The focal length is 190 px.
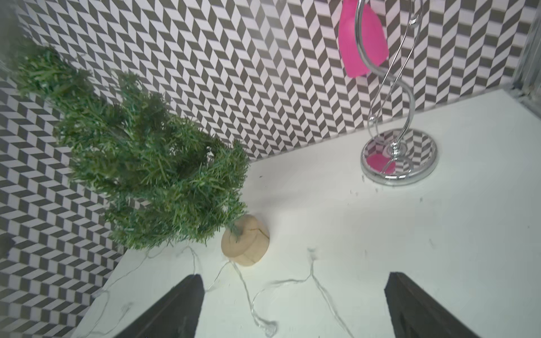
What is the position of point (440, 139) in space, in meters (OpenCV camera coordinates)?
(0.346, -0.068, 0.401)

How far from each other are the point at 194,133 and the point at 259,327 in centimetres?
31.4

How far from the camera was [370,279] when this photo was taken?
29.5 centimetres

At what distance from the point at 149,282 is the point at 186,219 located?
0.41 meters

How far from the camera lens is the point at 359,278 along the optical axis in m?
0.30

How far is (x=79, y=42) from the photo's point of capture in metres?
0.49

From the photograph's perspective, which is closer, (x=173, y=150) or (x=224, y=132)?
(x=173, y=150)

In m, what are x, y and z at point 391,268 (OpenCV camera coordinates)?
(0.177, 0.137, 0.293)

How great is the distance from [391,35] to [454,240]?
0.37 m

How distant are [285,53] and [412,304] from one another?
484mm

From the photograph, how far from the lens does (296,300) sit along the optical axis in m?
0.32

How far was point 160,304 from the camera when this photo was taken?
0.08m

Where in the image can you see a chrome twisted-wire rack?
(398, 157)

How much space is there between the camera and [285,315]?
1.028 feet

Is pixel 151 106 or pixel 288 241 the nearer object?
pixel 151 106

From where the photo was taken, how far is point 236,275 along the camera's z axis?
1.310 feet

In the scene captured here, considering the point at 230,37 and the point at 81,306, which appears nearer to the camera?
the point at 230,37

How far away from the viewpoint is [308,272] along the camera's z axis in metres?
0.34
